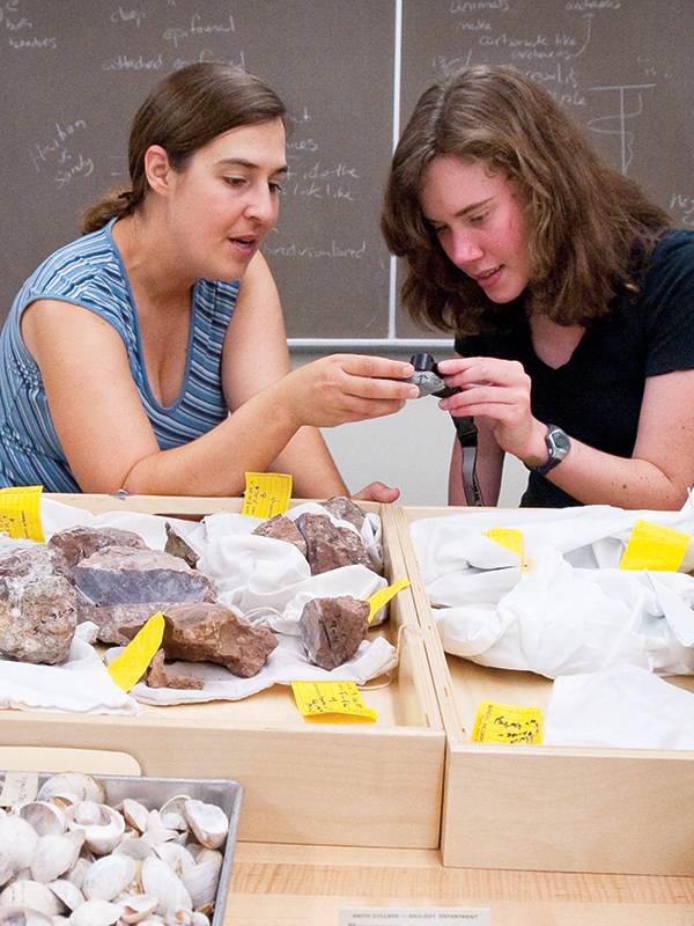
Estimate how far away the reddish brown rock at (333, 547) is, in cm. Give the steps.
Edges: (296, 518), (372, 566)
True size: about 11.2 cm
Apparent size = sqrt((372 - 296)^2 + (566 - 518)^2) = 90 px
Focal length: about 840 px
Depth = focal length * true size / apparent size = 840 * 11.2 / 90 = 104.5 cm
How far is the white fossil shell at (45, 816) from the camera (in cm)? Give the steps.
Edges: (19, 815), (63, 815)
True size: about 2.9 cm
Apparent size = 63 - 19 = 44 px
Depth = focal length * true size / apparent size = 840 * 2.9 / 44 = 55.4 cm
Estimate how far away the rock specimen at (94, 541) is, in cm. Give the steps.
Edges: (49, 541), (147, 548)
True size: about 12.1 cm
Apparent size = sqrt((147 - 49)^2 + (548 - 541)^2) = 98 px
Depth = focal length * true size / apparent size = 840 * 12.1 / 98 = 103.7 cm
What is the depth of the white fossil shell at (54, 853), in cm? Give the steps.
Edges: (32, 878), (84, 831)
True size: about 4.3 cm
Apparent size = sqrt((84 - 32)^2 + (878 - 831)^2) = 70 px
Depth = focal length * true size / apparent size = 840 * 4.3 / 70 = 51.6 cm
